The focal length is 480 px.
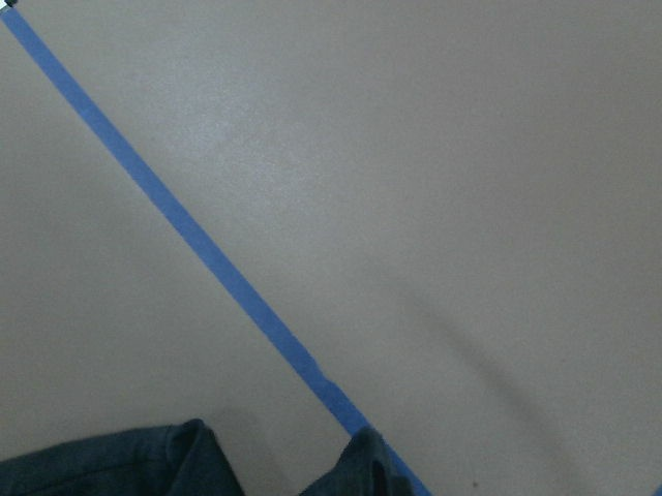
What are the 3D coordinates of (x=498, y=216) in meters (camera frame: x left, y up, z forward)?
(-0.081, 0.015, 0.233)

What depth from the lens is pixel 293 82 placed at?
0.256 m

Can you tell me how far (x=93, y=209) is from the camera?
0.794ft

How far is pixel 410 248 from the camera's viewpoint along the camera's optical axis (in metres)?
0.231

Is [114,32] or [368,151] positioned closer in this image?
[368,151]

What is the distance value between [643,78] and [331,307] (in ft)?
0.664

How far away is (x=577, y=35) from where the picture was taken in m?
0.257

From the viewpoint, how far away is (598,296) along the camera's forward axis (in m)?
0.222

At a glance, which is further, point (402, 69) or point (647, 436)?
point (402, 69)

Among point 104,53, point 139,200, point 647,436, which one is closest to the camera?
point 647,436

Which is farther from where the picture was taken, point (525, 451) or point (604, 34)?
point (604, 34)

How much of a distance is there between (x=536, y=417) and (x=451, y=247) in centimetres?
8.4

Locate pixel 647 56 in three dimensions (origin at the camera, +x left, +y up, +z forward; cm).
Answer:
(-16.7, 10.1, 25.2)

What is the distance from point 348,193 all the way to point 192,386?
11.7cm

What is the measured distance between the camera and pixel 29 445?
211 millimetres

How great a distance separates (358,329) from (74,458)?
0.439ft

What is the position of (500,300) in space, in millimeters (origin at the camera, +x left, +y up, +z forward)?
(-78, -25, 223)

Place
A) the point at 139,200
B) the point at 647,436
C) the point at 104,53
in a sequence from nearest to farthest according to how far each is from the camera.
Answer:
the point at 647,436 < the point at 139,200 < the point at 104,53

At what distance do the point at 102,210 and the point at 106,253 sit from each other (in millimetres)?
23

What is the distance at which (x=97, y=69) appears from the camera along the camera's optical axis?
263 millimetres

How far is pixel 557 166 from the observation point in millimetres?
239

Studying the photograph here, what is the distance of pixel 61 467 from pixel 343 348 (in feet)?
0.426

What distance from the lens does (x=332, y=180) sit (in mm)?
241
